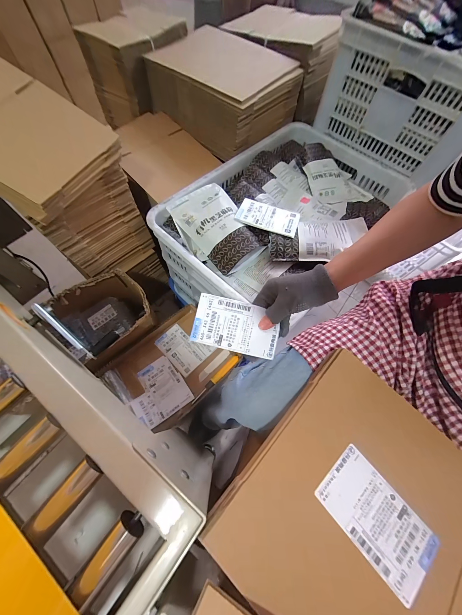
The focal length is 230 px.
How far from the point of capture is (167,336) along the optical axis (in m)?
0.638

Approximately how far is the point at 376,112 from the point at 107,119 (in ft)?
3.024

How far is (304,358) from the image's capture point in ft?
1.226

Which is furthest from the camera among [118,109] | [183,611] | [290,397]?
[118,109]

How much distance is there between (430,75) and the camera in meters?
0.499

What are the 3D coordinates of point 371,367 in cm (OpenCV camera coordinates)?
(21.8, 9.4, 35.5)

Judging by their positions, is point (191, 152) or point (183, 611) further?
point (191, 152)

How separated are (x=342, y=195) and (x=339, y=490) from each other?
64.5 centimetres

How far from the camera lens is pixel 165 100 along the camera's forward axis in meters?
0.699

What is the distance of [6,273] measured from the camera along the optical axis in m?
0.567

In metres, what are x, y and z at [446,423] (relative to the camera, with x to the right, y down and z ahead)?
(0.319, 0.172, 0.340)

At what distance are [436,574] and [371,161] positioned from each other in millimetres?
849

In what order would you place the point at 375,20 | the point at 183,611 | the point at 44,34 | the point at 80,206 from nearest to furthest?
the point at 183,611, the point at 80,206, the point at 375,20, the point at 44,34

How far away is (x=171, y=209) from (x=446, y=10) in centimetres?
86.0

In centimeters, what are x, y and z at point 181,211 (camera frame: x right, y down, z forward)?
(-11.4, -22.2, 52.6)

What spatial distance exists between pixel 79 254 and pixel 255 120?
22.78 inches

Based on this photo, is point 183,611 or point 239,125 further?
point 239,125

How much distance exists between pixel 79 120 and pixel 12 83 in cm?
14.8

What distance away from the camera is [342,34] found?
0.542 m

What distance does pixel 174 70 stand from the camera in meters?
0.634

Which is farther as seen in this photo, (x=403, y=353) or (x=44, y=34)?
(x=44, y=34)

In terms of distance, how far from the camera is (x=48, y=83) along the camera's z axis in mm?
1310

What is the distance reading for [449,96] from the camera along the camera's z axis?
49.9 centimetres
